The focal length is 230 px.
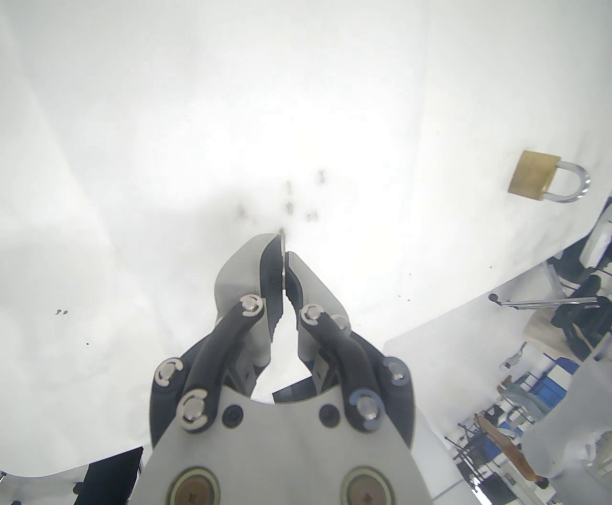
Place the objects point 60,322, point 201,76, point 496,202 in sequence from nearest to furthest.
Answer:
1. point 201,76
2. point 60,322
3. point 496,202

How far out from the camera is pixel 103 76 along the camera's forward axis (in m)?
0.088

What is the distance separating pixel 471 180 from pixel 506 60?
3.71 inches

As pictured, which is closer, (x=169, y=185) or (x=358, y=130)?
(x=169, y=185)

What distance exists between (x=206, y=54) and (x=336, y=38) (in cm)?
6.7

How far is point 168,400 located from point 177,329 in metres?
0.110

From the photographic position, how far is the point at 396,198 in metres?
0.180

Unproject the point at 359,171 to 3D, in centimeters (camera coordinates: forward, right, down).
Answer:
(15.6, 4.8, -5.7)

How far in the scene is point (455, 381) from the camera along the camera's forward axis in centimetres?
269.1

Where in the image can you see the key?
(284, 236)

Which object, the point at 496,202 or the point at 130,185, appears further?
the point at 496,202

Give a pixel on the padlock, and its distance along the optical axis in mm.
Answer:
[532,174], 209 mm

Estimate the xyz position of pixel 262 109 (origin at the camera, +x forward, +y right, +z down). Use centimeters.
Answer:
(11.7, -1.4, -7.5)

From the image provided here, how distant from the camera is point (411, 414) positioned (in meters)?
0.062

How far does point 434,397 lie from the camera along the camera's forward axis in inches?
105.96

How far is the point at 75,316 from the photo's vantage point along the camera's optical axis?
0.131m

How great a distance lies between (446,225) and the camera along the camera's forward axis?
0.729 ft

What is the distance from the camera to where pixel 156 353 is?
0.549ft

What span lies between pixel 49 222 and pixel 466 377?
389.8cm
